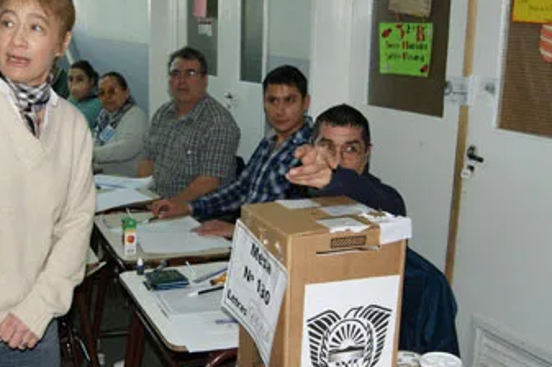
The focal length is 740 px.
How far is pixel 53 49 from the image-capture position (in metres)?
1.57

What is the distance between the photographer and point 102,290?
3.26 m

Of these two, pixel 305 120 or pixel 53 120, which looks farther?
pixel 305 120

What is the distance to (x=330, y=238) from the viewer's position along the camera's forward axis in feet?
4.38

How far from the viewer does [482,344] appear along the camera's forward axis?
295 centimetres

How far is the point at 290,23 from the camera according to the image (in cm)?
380

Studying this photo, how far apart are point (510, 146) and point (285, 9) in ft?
4.92

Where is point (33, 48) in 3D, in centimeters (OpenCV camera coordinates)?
(-51, -28, 151)

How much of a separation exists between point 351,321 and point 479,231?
169cm

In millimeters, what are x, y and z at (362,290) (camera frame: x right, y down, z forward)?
(158, 198, 1387)

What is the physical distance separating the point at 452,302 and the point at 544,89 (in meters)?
1.17

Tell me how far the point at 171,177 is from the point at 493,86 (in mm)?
1601

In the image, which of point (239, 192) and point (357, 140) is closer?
point (357, 140)

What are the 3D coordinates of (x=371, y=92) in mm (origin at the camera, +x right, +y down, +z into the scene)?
(439, -425, 3560)

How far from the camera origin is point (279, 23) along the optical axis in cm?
390

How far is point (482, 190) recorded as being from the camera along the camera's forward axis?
294 centimetres

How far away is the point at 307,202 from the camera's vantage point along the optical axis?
5.14ft

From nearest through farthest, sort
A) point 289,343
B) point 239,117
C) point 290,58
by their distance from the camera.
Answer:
point 289,343 < point 290,58 < point 239,117

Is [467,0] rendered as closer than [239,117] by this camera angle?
Yes

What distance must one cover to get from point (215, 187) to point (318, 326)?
2.27m

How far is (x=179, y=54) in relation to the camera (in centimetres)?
361

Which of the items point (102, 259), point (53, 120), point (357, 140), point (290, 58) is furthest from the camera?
point (290, 58)

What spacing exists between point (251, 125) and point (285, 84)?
1516 mm
